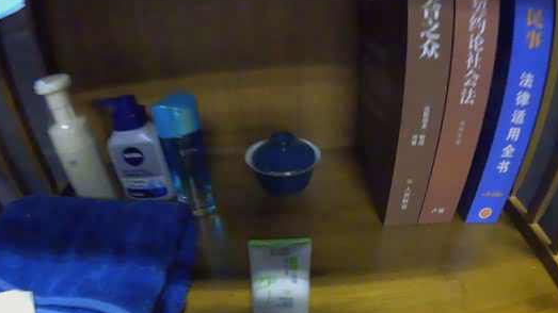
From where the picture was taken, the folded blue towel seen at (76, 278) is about 19.5 centimeters away.
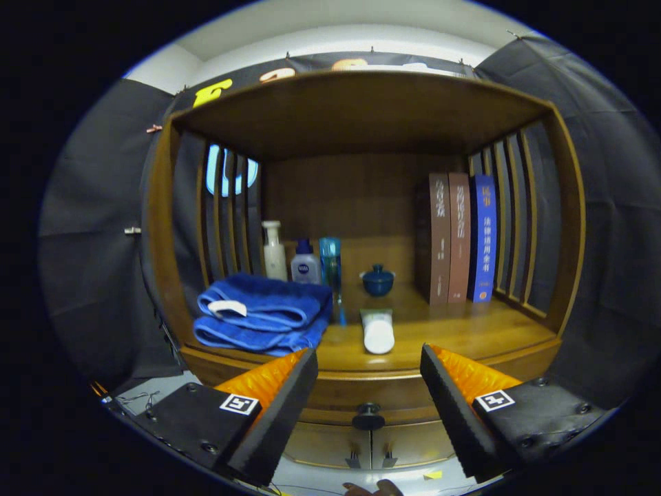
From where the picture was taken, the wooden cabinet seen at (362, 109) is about 29.0 centimeters away.
